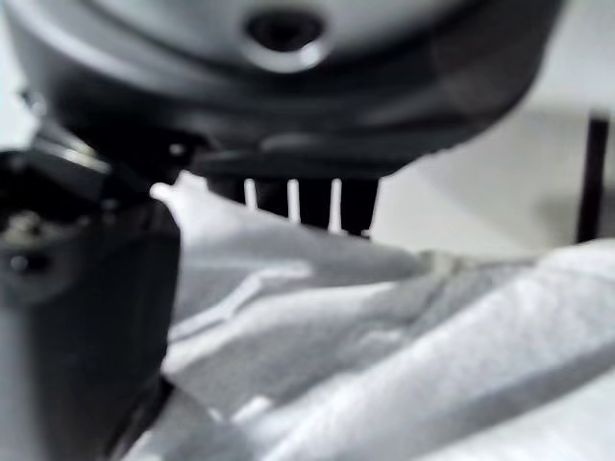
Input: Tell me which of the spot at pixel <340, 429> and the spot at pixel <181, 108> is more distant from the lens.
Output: The spot at pixel <340, 429>.
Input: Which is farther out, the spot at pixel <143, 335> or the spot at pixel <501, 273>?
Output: The spot at pixel <501, 273>.
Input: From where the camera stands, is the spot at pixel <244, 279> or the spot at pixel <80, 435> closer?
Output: The spot at pixel <80, 435>.
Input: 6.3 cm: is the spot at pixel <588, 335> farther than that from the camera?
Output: Yes.
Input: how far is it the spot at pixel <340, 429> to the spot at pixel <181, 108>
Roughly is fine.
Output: Approximately 10 cm.
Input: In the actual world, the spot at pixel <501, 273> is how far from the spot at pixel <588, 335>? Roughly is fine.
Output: Approximately 3 cm.
